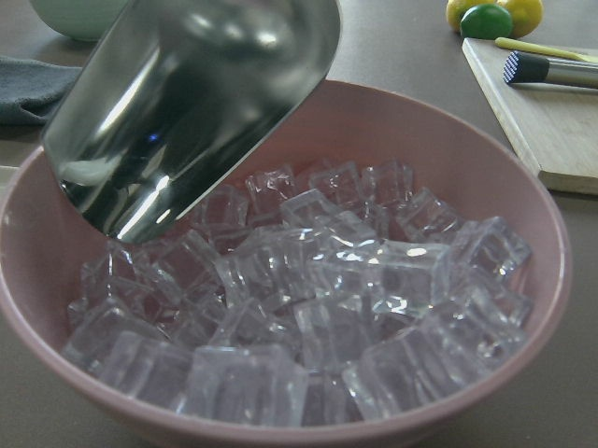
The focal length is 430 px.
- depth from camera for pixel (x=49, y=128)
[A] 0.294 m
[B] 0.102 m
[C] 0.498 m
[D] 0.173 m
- [D]
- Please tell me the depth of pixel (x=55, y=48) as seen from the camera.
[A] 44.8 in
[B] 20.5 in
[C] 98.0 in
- [B]
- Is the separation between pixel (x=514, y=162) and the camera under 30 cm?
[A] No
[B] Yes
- [B]
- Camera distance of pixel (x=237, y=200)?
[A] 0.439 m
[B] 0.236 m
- [B]
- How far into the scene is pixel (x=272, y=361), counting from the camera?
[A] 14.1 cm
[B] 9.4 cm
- [A]
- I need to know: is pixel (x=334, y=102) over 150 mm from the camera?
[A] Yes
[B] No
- [A]
